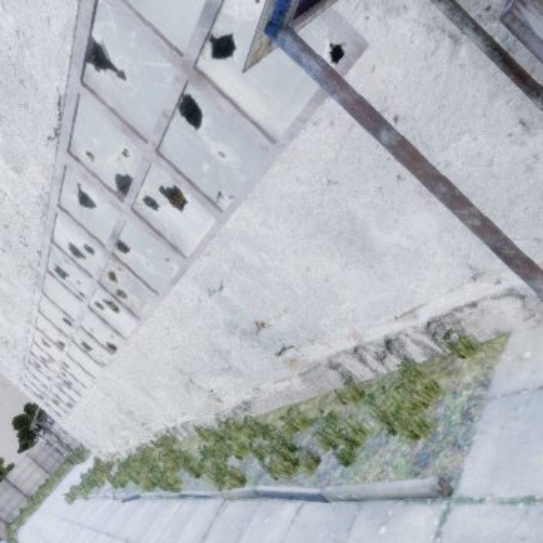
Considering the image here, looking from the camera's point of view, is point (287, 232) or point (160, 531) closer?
point (287, 232)

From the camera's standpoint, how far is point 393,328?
5.43 m

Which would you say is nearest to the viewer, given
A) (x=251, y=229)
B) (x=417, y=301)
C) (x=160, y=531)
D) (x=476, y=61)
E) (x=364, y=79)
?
(x=476, y=61)

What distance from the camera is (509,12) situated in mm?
2175

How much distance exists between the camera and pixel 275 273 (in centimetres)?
584

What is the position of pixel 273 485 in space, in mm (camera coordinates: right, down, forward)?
(9, 2773, 5966)

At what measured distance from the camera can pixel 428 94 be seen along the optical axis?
371cm

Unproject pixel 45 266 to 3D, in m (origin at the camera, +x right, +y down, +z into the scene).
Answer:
(-4.75, -0.09, 9.46)

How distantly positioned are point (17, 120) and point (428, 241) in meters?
5.73

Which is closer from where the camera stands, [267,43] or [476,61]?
[267,43]

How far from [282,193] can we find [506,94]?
6.98 feet

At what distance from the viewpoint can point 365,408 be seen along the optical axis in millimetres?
5692

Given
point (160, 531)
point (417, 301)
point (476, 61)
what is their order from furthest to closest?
point (160, 531) > point (417, 301) > point (476, 61)

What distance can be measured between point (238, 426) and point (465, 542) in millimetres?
5113

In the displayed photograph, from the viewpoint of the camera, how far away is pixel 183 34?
40.8ft

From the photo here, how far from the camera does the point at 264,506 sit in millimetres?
5713

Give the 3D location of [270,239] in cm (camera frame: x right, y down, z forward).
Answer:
(-4, -34, 550)

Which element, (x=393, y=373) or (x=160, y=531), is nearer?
(x=393, y=373)

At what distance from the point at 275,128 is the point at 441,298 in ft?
29.4

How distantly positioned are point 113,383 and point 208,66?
10.7 meters

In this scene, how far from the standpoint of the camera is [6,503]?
141 feet

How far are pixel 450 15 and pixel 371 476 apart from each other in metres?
3.79

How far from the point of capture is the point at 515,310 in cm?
451
